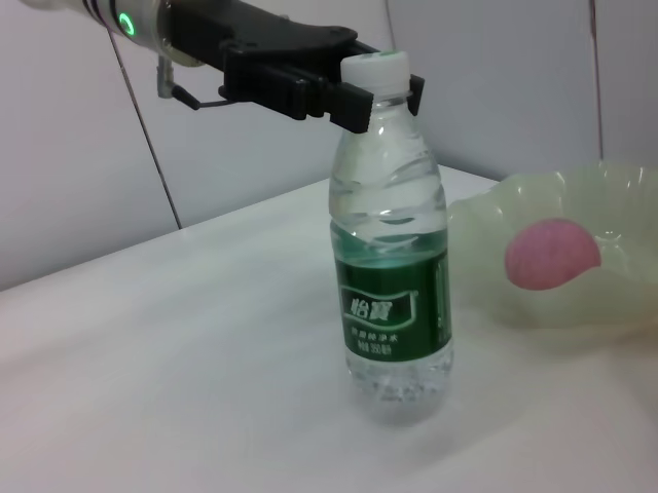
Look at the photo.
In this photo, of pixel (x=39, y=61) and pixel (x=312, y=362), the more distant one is pixel (x=39, y=61).
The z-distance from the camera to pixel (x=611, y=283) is 37.8 cm.
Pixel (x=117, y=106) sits 77.3 cm from the camera.
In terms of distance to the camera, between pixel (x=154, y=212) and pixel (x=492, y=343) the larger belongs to pixel (x=154, y=212).
